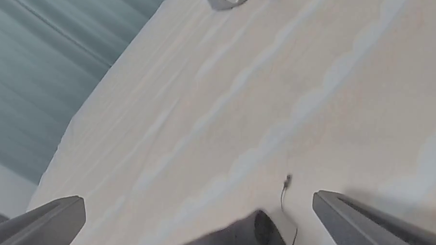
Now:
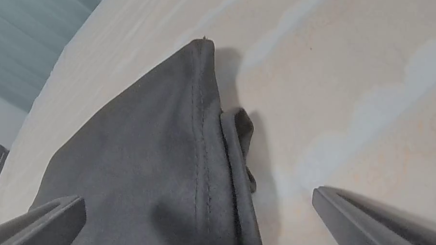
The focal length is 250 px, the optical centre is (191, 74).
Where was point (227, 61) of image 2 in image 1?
hidden
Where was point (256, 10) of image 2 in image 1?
[363, 133]
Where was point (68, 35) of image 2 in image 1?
[75, 104]
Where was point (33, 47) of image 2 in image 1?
[38, 116]
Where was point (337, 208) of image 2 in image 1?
on the gripper
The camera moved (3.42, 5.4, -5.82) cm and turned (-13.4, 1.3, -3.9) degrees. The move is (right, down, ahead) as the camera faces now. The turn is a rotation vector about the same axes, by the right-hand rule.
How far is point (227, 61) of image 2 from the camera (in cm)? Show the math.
Match in image 1: hidden, so can't triangulate
Depth by eye ≈ 16.4 cm
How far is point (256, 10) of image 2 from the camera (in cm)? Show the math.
Match in image 1: (363, 133)
Lens distortion: too large to triangulate
Depth by eye ≈ 17.1 cm
